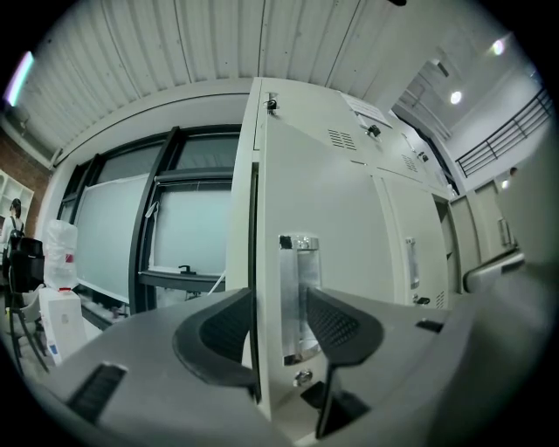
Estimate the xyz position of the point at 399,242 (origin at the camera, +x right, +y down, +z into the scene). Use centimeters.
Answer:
(25.0, 3.9, 21.3)

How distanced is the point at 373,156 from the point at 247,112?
0.34 metres

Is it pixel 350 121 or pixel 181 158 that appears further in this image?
pixel 181 158

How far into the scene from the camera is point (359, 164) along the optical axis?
0.842ft

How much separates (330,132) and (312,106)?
13.0cm

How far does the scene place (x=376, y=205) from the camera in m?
0.23

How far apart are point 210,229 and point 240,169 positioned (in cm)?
83.1

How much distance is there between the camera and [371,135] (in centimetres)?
31.1

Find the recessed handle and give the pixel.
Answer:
(298,292)

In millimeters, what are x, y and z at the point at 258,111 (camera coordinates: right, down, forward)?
(-47, -279, 269)

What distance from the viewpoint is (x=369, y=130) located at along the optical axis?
0.29 metres

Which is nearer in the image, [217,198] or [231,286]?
[231,286]

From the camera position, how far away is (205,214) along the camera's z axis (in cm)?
93.9

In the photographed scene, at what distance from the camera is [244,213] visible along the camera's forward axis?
0.19 meters

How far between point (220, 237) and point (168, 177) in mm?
715

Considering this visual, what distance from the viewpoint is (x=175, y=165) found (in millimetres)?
1110

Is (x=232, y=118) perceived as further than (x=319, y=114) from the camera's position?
Yes

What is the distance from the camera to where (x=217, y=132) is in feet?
4.06
